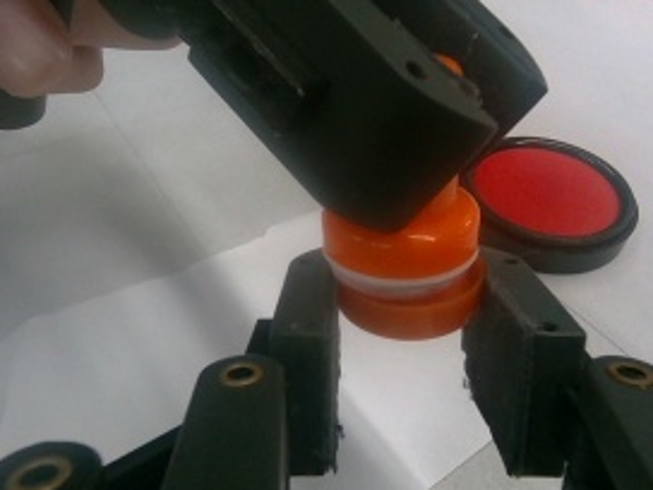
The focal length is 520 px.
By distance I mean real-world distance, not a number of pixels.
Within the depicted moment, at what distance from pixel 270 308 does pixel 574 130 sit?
6.90 inches

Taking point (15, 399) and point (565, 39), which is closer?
point (15, 399)

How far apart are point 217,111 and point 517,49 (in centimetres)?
20.1

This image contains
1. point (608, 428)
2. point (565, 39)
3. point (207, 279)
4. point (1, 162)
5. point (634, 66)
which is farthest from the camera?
point (565, 39)

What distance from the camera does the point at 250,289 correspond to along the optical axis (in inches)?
7.00

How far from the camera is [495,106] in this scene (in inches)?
3.07

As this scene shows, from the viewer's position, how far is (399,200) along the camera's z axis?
6.2 centimetres

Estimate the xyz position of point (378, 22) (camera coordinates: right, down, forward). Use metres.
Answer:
(0.006, -0.026, 0.063)

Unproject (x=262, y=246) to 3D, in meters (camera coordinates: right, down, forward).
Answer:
(-0.023, 0.001, 0.193)

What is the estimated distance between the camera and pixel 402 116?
0.200 ft

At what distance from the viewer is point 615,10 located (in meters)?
0.353

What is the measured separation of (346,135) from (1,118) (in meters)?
0.130

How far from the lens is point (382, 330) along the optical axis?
0.259 feet

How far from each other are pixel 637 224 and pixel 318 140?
18.1cm

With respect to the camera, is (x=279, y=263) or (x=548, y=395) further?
(x=279, y=263)

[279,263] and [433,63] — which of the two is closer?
[433,63]

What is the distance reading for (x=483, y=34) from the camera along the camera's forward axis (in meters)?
0.076

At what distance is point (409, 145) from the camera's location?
6.4cm

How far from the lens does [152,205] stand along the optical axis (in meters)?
0.209

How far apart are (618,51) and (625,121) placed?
3.31 inches

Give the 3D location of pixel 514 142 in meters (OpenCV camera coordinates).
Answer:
(0.079, -0.043, 0.216)

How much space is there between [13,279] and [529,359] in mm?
175

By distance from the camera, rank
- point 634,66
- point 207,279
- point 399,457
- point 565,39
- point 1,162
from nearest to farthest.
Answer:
point 399,457
point 207,279
point 1,162
point 634,66
point 565,39
